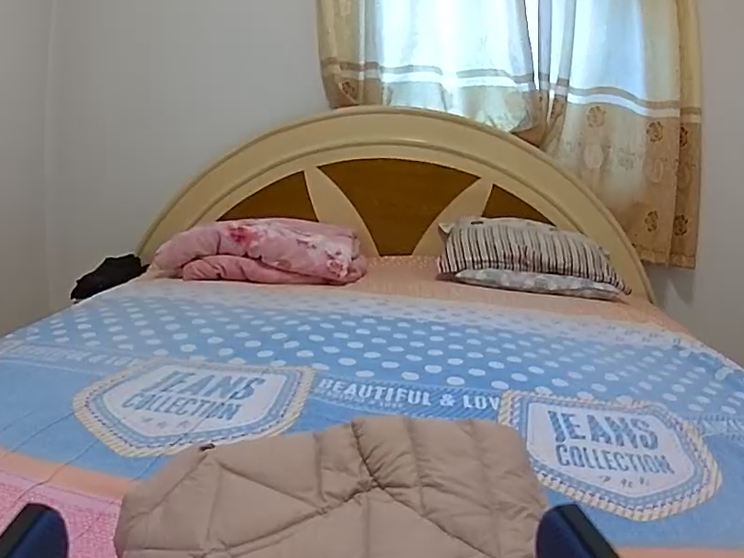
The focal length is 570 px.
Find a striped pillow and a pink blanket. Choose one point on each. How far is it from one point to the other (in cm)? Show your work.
Striped pillow: at (484, 244), depth ≈ 161.6 cm
Pink blanket: at (268, 247), depth ≈ 149.2 cm
Difference in the image plane ≈ 63.8 cm
Depth difference = 161.6 - 149.2 = 12.4 cm
Distance = sqrt(difference in the image plane^2 + depth difference^2) = sqrt(63.8^2 + 12.4^2) = 65.0 cm
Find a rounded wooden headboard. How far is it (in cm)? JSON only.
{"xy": [382, 173], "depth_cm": 186.6}
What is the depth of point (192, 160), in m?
2.023
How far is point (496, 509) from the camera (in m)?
0.315
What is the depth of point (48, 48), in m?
1.957
